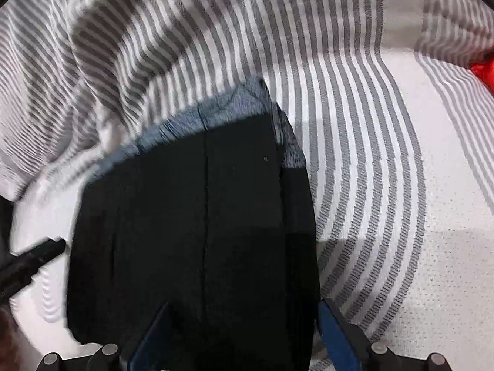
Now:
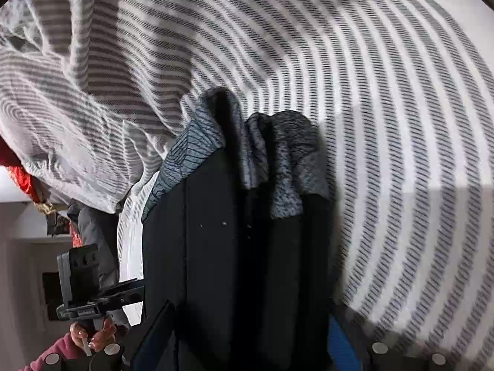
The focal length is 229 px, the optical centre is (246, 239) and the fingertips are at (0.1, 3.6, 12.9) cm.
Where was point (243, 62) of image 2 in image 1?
[231, 67]
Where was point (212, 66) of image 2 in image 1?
[201, 60]
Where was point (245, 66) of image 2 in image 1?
[232, 70]
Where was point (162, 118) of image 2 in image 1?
[125, 91]
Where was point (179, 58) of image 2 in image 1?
[178, 42]
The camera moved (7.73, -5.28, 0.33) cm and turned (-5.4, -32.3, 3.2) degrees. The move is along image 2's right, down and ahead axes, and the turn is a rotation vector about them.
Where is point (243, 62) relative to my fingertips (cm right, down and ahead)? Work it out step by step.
Match in image 1: (231, 67)
Lens distortion: noticeable, but triangulation still works here
With the camera's turn undone = (231, 67) rotated by (5.4, 32.3, -3.2) degrees = (362, 2)
Parallax in x = 362 - 243 = 119 px
Pixels from centre = 362 - 246 = 116 px
Depth = (focal length × move right - pixels from centre × move ahead) / parallax = (229 × 7.73 - 116 × 0.33) / 119 = (1770.17 - 38.28) / 119 = 1731.89 / 119 = 14.6 cm
Right of the camera ≈ -0.3 cm
Down from the camera ≈ -14.4 cm
From the fingertips = (right, down, depth) - fingertips = (-0.3, -14.4, 14.6) - (0.1, 3.6, 12.9) = (-0.4, -18.0, 1.7) cm
Between the fingers? no
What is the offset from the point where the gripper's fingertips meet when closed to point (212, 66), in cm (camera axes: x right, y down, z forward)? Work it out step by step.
Match in image 1: (201, 60)
Lens distortion: too large to triangulate
Depth by eye ≈ 17.1 cm
Right of the camera ≈ -3.2 cm
Down from the camera ≈ -16.6 cm
From the fingertips = (right, down, depth) - fingertips = (-3.2, -16.6, 17.1) - (0.1, 3.6, 12.9) = (-3.3, -20.2, 4.2) cm
Between the fingers? no
